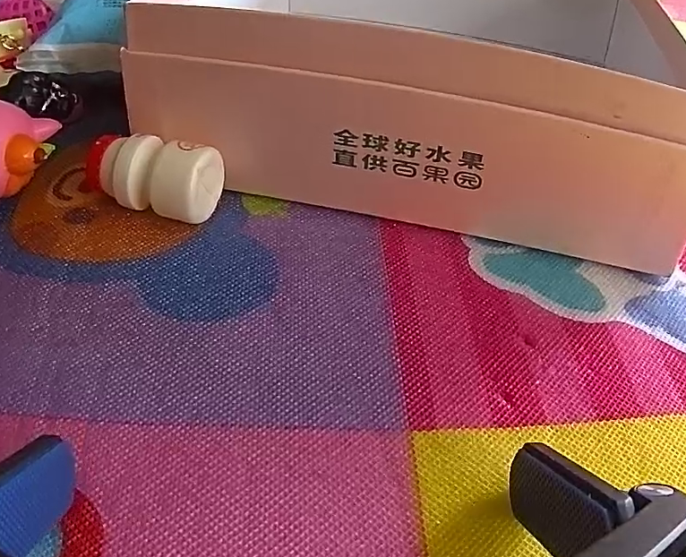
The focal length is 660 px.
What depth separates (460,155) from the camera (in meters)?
0.205

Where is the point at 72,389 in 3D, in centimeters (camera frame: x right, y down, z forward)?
(-7.2, 3.0, 16.6)

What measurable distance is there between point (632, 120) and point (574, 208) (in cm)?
3.6

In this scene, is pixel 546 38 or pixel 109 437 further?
pixel 546 38

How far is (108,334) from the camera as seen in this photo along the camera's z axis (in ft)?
0.597

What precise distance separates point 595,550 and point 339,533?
0.079 meters

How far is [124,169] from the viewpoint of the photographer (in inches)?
8.23

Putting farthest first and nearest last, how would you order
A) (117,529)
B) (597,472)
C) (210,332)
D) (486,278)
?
(486,278) > (210,332) > (597,472) > (117,529)

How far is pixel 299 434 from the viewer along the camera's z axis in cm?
16.2

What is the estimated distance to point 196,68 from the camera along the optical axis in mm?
205

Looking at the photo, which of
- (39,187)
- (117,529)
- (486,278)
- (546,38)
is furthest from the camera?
(546,38)

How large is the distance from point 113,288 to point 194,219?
0.120ft

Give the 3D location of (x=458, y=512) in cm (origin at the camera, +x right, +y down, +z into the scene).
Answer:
(2.7, 5.4, 14.8)

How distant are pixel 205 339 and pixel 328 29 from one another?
9.8 cm

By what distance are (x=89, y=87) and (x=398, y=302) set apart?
7.53 inches

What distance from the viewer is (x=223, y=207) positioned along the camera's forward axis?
232mm

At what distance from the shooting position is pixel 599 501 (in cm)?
9.8

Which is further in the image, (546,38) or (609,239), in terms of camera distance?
(546,38)

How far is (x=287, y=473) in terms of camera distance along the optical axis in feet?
0.502

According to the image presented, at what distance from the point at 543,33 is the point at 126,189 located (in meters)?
0.262

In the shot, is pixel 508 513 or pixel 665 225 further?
pixel 665 225

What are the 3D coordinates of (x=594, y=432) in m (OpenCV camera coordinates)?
(0.068, 0.041, 0.167)

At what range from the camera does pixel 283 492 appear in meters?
0.149
